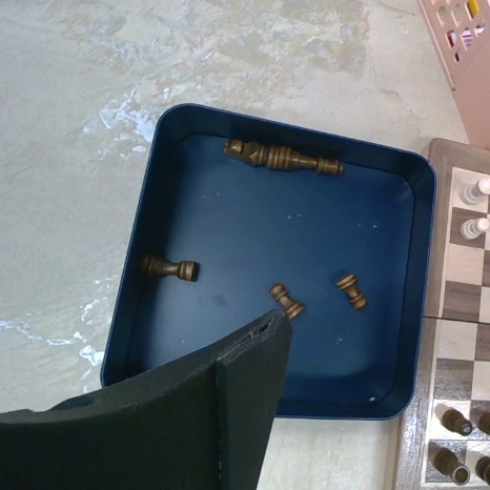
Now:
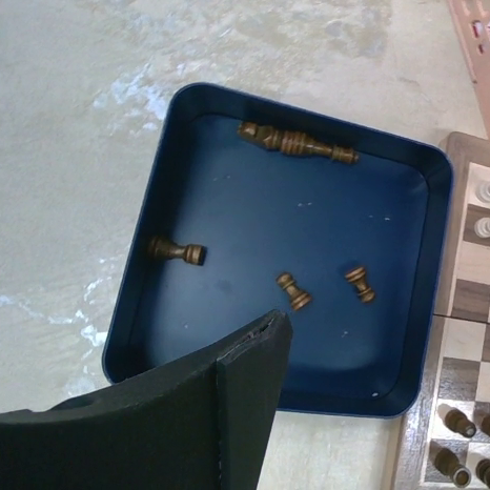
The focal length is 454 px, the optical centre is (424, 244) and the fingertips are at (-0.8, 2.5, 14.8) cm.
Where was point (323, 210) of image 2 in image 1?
[312, 221]
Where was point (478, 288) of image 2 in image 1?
[468, 289]
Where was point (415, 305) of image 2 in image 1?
[407, 309]
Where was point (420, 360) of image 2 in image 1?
[413, 362]
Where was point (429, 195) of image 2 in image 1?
[415, 200]
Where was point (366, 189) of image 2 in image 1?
[353, 199]
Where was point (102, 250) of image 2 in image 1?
[97, 272]
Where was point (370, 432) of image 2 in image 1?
[369, 437]
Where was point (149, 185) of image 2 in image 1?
[140, 206]
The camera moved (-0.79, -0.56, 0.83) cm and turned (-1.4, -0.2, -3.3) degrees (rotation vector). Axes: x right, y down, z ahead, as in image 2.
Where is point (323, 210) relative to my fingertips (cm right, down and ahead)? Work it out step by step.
In image 1: (312, 221)
Lens distortion: small
Without the rotation = (312, 221) rotated by (1.4, 0.2, 3.3) degrees = (315, 204)
Shift in x = 315 - 323 = -8 px, too small to triangulate
Depth ≈ 33.7 cm
Right of the camera = (x - centre x) · depth / focal length = (323 - 424) · 33.7 / 454 = -7.5 cm
Down from the camera = (y - centre y) · depth / focal length = (210 - 244) · 33.7 / 454 = -2.5 cm
From the fingertips = (right, down, depth) - fingertips = (-7.5, -2.5, 33.7) - (-0.8, 2.5, 14.8) = (-6.7, -5.0, 18.9) cm
Between the fingers? no
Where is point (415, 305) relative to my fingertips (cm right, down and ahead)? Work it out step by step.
In image 1: (407, 309)
Lens distortion: small
Without the rotation = (407, 309) rotated by (1.4, 0.2, 3.3) degrees = (405, 297)
Shift in x = 405 - 415 = -10 px
Pixels from centre = 405 - 424 = -19 px
Depth = (focal length · move right - pixels from centre · move ahead) / shift = (454 · (-0.79) - (-19) · 0.83) / (-10) = (-358.66 - (-15.77)) / (-10) = -342.89 / (-10) = 34.3 cm
Right of the camera = (x - centre x) · depth / focal length = (415 - 424) · 34.3 / 454 = -0.7 cm
Down from the camera = (y - centre y) · depth / focal length = (305 - 244) · 34.3 / 454 = 4.6 cm
From the fingertips = (right, down, depth) - fingertips = (-0.7, 4.6, 34.3) - (-0.8, 2.5, 14.8) = (0.1, 2.1, 19.5) cm
Between the fingers? no
